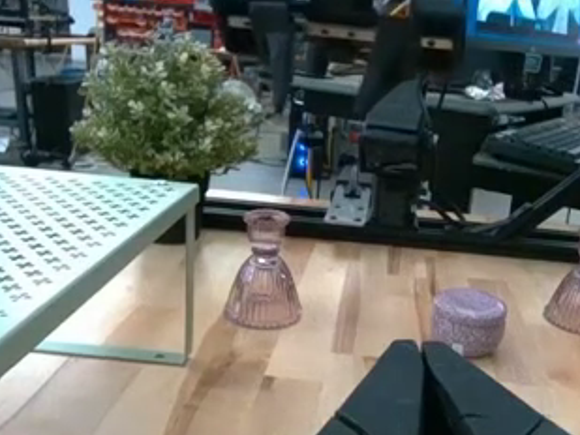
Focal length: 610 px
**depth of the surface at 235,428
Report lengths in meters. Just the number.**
0.378

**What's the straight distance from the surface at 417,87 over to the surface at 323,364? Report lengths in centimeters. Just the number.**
35.7

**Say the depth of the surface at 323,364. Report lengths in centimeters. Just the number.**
44.9

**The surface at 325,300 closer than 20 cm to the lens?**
no

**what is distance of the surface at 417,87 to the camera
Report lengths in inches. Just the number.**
26.4

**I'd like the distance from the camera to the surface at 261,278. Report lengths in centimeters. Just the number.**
49.7

